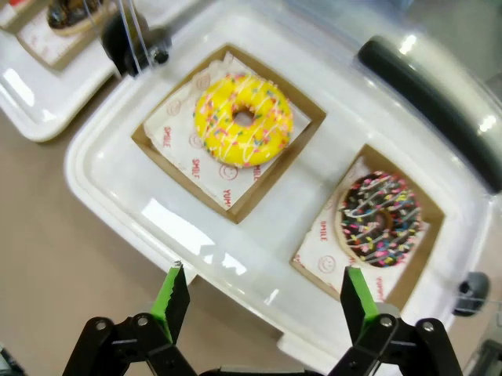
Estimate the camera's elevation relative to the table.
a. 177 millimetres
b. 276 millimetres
b
